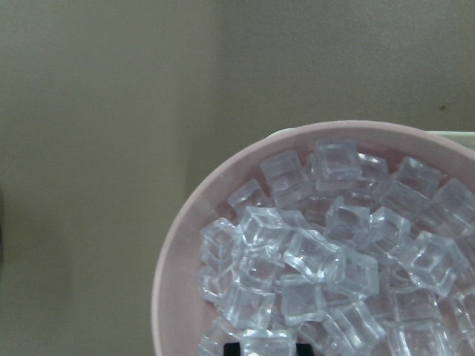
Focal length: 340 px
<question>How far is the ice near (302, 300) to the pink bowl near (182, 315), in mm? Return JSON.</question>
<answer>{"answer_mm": 72}</answer>
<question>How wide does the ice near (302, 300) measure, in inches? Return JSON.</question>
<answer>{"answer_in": 0.9}</answer>
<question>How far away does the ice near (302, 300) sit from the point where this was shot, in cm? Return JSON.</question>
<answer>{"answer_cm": 20.2}</answer>
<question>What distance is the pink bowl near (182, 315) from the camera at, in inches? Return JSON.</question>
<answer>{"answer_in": 8.1}</answer>
